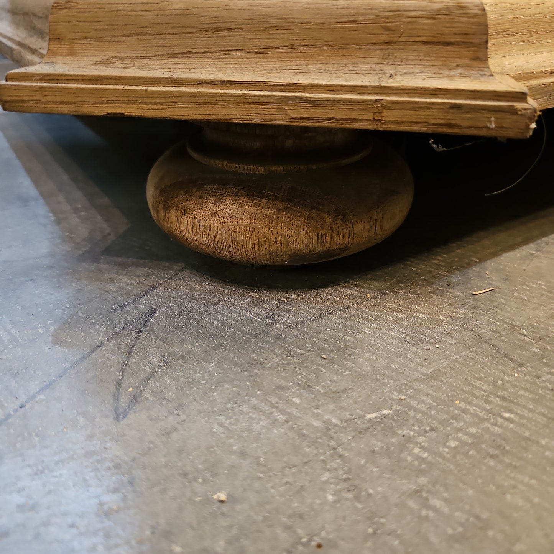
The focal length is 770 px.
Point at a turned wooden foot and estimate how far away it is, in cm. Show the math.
Position in the image: (280, 194)
Edge pixels: (147, 194), (411, 194)
Size in the image = 411 - 147 = 264 px
True size ≈ 11.4 cm
Depth = focal length × true size / size in the image = 770 × 11.4 / 264 = 33.2 cm
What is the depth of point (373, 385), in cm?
28.4
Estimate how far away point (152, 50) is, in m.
0.309
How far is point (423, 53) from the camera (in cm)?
28.7
